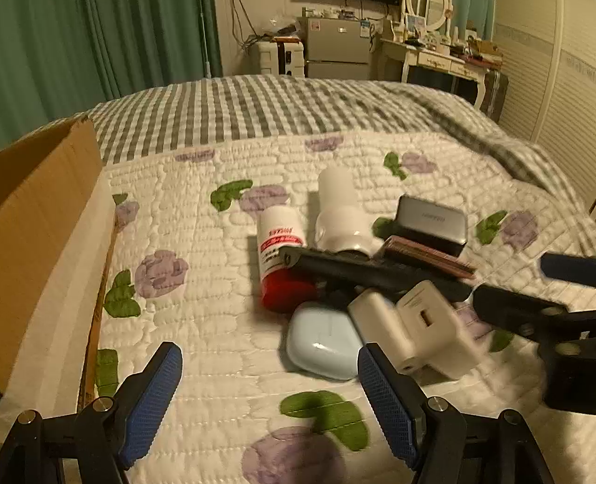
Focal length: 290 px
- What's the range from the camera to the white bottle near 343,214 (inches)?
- 8.2 inches
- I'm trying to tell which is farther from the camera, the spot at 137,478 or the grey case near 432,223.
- the grey case near 432,223
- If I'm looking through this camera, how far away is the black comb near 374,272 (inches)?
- 6.6 inches
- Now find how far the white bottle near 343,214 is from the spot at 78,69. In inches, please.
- 80.6 inches
